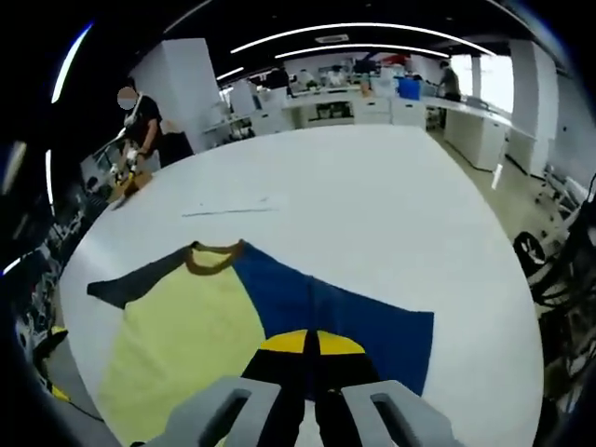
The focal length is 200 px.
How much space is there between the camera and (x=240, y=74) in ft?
12.07

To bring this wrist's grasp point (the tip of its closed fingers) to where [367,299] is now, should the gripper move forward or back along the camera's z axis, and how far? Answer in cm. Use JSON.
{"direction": "forward", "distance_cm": 8.9}

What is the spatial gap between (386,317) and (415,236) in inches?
5.66

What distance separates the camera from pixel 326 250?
284mm

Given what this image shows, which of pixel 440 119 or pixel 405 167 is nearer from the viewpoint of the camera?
pixel 405 167

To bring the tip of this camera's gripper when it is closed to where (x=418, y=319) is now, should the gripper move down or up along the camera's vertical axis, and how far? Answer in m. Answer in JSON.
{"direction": "down", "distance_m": 0.033}

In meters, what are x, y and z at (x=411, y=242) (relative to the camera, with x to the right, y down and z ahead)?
(0.152, 0.005, 0.264)

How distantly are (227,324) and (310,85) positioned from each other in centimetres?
565.5

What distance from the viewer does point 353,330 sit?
0.18 metres

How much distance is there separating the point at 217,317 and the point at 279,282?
98 mm

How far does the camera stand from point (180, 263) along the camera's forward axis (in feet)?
1.05

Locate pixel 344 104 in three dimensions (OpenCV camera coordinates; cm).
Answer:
(82.4, -304.4, 368.0)

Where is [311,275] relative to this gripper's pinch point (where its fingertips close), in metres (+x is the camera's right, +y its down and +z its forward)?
(-0.006, -0.008, 0.132)

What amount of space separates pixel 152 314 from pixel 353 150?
0.62 meters

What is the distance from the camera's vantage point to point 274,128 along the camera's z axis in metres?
2.02

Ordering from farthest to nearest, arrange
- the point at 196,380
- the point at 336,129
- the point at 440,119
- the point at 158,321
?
the point at 440,119 → the point at 336,129 → the point at 158,321 → the point at 196,380

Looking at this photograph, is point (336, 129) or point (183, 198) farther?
point (336, 129)

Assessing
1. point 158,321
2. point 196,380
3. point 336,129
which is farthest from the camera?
point 336,129

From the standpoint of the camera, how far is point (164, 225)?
44.5 cm

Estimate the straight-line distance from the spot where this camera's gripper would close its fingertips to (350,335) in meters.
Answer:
0.07

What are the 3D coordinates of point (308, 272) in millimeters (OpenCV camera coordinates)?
(2, 45, 264)

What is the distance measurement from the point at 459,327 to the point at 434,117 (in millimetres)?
4553

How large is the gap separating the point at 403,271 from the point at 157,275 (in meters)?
0.43

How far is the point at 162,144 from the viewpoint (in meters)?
1.11

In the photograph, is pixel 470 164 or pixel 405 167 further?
pixel 470 164

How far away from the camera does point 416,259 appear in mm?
242

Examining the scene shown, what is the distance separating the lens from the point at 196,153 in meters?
2.26
